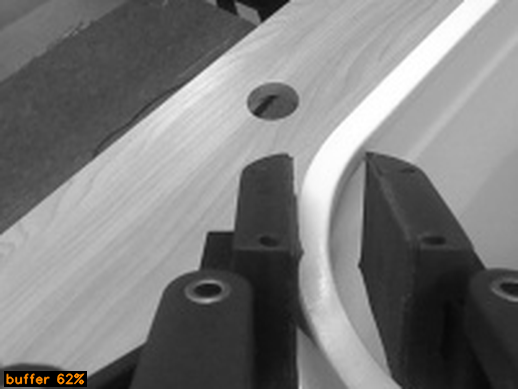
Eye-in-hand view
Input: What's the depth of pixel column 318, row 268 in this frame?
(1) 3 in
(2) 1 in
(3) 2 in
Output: 1
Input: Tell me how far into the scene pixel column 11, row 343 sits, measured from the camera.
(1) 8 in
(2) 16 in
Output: 2
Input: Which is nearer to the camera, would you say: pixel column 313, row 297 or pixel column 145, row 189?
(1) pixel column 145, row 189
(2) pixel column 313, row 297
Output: 2
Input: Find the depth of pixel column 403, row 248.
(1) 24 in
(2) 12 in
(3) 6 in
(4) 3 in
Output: 4
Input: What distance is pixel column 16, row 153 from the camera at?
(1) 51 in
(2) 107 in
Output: 1
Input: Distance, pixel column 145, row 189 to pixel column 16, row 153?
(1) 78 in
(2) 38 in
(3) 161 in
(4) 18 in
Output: 2
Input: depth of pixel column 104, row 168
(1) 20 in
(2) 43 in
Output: 1
